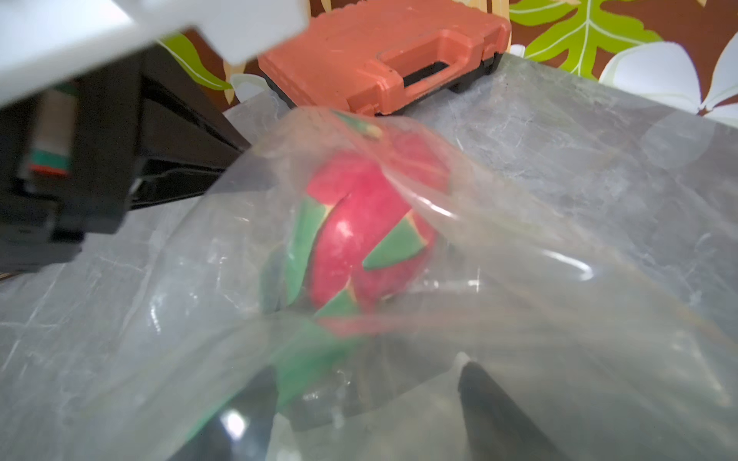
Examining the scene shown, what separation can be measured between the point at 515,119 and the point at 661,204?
151 millimetres

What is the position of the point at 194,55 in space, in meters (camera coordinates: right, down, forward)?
(-0.218, -0.205, 0.325)

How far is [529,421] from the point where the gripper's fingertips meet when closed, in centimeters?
12.1

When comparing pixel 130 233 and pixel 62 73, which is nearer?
pixel 62 73

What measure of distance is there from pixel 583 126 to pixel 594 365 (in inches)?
9.80

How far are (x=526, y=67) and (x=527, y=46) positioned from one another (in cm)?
7.2

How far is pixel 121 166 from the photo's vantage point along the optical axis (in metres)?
0.083

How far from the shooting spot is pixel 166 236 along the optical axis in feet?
0.759

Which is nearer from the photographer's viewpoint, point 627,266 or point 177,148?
point 177,148

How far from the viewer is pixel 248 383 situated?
15.7 centimetres

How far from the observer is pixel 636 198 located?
233 mm

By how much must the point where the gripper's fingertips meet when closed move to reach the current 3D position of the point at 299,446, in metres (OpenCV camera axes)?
(-0.039, 0.063, 0.050)

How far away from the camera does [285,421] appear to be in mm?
150

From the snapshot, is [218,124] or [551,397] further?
[551,397]

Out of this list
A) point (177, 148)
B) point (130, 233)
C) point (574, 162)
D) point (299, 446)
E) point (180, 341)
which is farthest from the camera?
point (574, 162)

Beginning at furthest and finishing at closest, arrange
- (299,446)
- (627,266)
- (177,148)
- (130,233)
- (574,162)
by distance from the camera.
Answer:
(574,162)
(130,233)
(627,266)
(299,446)
(177,148)

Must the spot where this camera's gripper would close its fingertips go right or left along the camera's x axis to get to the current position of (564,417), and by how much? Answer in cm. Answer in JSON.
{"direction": "right", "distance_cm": 11.4}

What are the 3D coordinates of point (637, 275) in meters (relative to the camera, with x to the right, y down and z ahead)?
(0.204, 0.032, 0.195)

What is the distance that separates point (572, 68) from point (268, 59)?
427 mm

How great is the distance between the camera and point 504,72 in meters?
0.358

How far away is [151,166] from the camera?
0.331 ft

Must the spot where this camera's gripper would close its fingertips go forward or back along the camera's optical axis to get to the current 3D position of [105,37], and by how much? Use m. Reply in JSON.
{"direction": "back", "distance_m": 0.038}

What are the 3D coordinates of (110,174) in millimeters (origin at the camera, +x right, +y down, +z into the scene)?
(-80, -16, 80)

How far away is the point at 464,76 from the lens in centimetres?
31.2

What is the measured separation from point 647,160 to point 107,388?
0.487 meters

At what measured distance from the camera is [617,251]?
0.206 metres

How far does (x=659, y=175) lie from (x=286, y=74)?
15.06 inches
